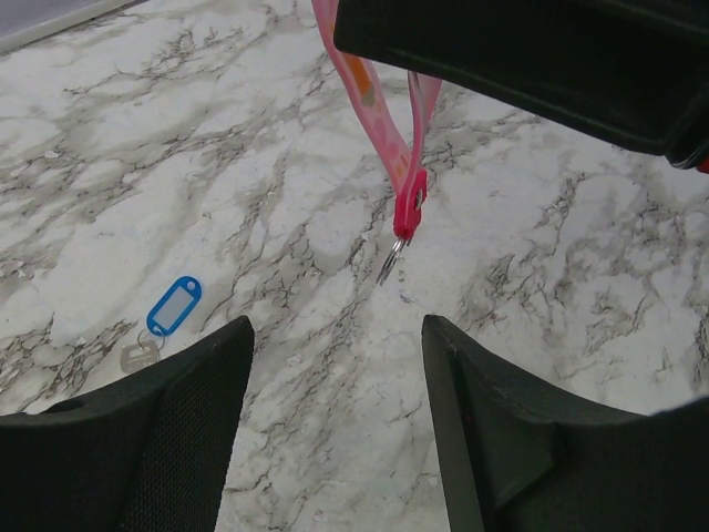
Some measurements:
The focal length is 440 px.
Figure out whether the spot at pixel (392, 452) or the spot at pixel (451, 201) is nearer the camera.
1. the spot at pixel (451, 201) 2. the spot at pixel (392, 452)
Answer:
2
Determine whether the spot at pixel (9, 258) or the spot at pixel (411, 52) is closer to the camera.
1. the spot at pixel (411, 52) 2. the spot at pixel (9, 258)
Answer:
1
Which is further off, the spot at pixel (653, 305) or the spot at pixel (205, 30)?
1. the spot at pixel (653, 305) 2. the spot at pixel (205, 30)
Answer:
2
